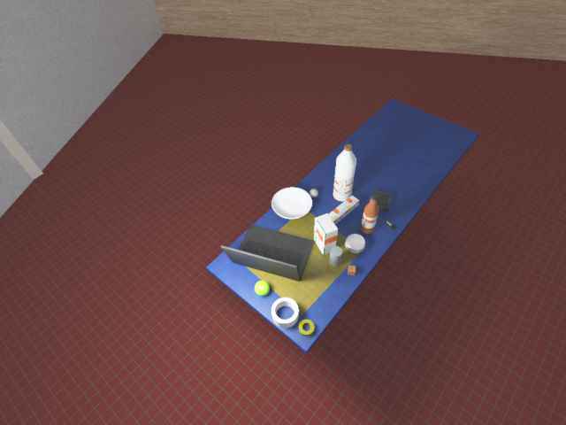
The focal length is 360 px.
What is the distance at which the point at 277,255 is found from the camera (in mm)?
1557

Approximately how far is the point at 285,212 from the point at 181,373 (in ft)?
3.340

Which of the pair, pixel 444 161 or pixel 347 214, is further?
pixel 444 161

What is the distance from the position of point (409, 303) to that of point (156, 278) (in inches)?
60.43

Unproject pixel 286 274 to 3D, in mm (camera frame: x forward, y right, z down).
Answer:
(1441, 12, 247)

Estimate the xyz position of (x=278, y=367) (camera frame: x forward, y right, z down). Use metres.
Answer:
(1.881, -0.026, 0.815)

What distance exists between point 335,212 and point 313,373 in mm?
858

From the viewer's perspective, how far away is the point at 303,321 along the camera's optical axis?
4.471ft

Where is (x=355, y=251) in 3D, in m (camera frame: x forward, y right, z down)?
(1.547, 0.315, 0.170)

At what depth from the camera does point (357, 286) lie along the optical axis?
1.464 m

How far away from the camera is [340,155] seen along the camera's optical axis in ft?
5.138

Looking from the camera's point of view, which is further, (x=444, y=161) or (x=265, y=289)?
(x=444, y=161)

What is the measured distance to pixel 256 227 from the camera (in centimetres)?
165.4

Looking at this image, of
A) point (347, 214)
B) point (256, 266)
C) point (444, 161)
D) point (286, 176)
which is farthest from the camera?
point (286, 176)

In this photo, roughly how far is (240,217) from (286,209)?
2.781 feet

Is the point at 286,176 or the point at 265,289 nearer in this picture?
the point at 265,289

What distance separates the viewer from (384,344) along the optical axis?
1930mm

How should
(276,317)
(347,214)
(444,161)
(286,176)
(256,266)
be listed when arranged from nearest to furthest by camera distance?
1. (276,317)
2. (256,266)
3. (347,214)
4. (444,161)
5. (286,176)

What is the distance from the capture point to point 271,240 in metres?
1.608

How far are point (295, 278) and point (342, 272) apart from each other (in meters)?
0.206

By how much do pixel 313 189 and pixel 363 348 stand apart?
904mm

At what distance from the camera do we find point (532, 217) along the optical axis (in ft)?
7.881

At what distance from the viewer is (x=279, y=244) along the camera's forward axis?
159.2 centimetres
